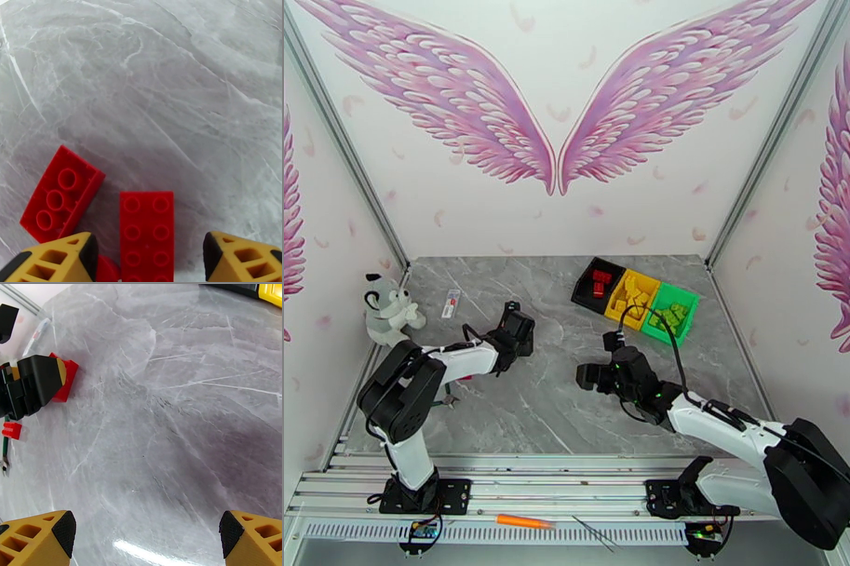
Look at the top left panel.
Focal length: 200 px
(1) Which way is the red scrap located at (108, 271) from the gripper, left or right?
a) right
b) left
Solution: b) left
